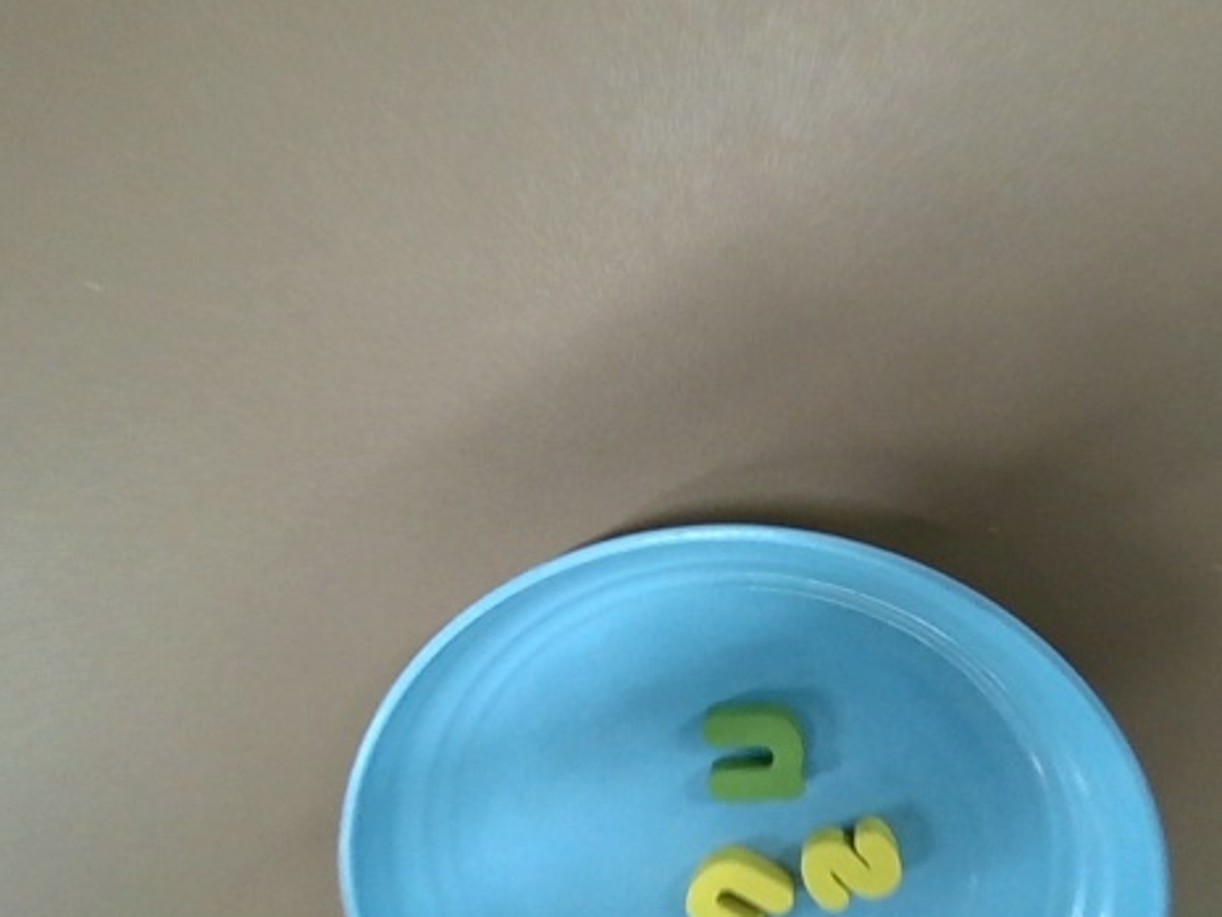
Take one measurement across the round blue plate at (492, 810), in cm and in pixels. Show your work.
Real span: about 19.3 cm
Edge pixels: (340, 864), (1165, 864)
Span in pixels = 1165 - 340 = 825 px
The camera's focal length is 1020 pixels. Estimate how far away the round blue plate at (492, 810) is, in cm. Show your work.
Depth = focal length * real span / span in pixels = 1020 * 19.3 / 825 = 23.9 cm
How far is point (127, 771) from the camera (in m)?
0.276
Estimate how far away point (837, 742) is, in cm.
24.8
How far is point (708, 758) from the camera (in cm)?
25.4
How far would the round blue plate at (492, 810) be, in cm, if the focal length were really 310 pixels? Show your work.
Depth = focal length * real span / span in pixels = 310 * 19.3 / 825 = 7.3 cm
